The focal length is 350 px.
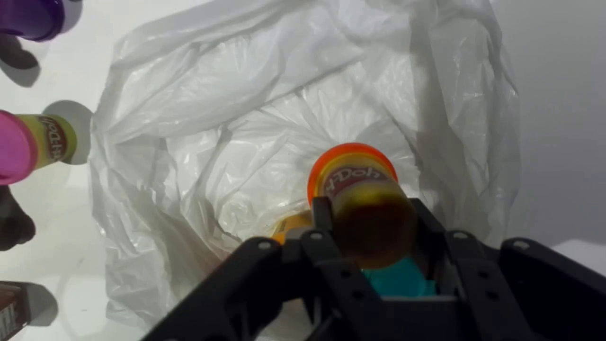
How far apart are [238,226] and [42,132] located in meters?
0.155

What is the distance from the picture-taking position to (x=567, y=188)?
28.1 cm

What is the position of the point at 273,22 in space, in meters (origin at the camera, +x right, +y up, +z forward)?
(-0.020, 0.095, 0.219)

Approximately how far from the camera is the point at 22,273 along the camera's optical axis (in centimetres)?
31.6

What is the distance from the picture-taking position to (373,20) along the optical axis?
235 mm

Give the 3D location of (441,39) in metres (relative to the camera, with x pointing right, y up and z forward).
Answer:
(0.082, 0.080, 0.208)

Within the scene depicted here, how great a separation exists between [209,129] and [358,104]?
0.109 meters

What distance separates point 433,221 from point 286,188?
15.4 cm

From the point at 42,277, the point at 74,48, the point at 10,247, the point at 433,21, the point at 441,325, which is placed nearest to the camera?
the point at 441,325

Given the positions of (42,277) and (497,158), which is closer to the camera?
(497,158)

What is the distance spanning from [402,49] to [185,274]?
224 millimetres

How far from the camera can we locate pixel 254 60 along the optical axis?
230 mm

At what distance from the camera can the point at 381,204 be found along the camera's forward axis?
14.4 centimetres

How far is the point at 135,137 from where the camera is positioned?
0.741 ft

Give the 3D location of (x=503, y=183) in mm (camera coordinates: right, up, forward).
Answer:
(132, -7, 230)

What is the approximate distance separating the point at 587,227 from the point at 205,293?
32.6 centimetres

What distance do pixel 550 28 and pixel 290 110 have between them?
0.642ft

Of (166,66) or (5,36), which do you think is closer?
(166,66)

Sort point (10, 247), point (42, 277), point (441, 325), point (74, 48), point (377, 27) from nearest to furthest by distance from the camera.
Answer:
point (441, 325) < point (377, 27) < point (74, 48) < point (10, 247) < point (42, 277)

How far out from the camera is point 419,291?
23.4 cm

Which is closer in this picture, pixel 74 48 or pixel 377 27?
pixel 377 27

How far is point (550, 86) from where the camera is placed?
0.855ft

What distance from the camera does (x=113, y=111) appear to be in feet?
0.771
